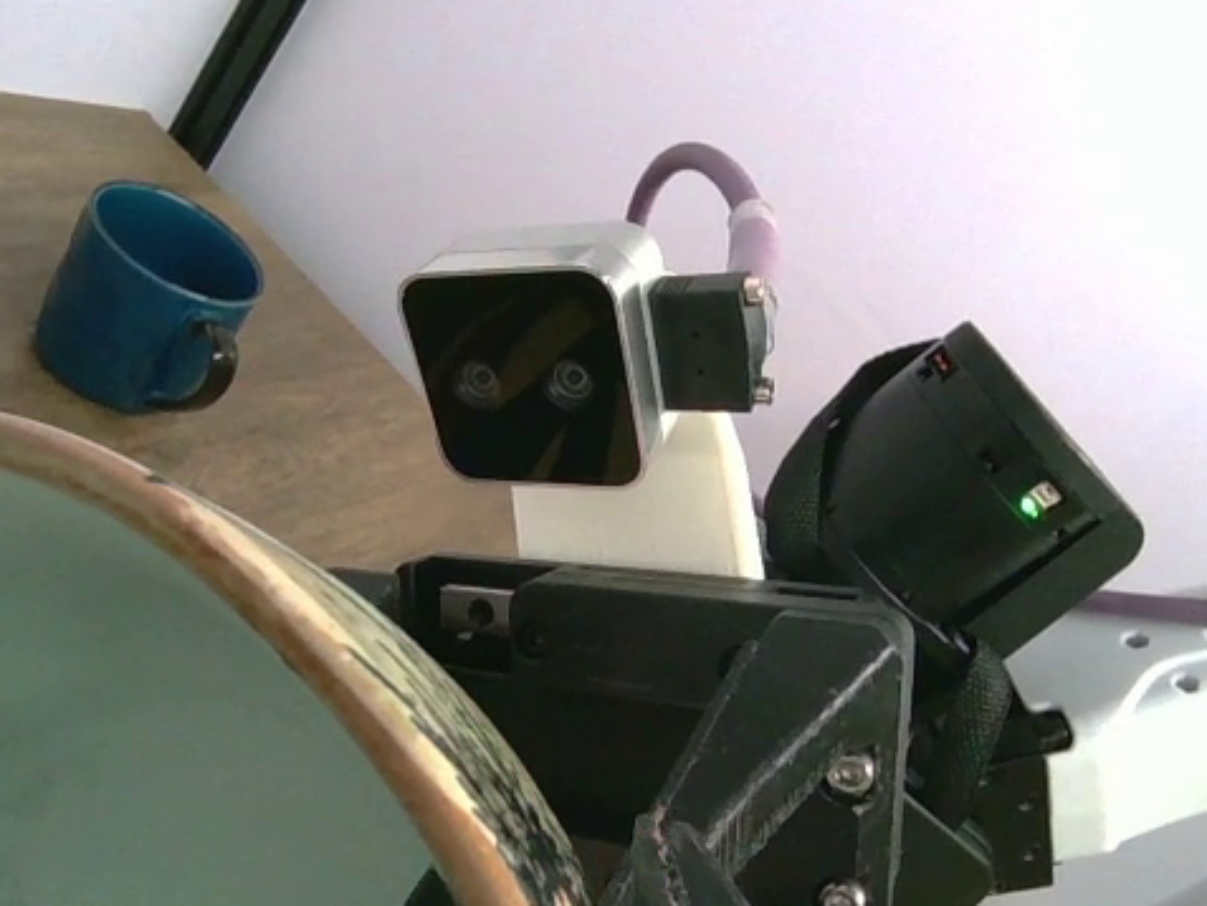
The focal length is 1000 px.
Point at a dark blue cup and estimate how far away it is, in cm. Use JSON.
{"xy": [155, 289], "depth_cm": 45.8}
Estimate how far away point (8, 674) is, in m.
0.115
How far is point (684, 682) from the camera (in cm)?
17.3
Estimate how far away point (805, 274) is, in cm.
66.4
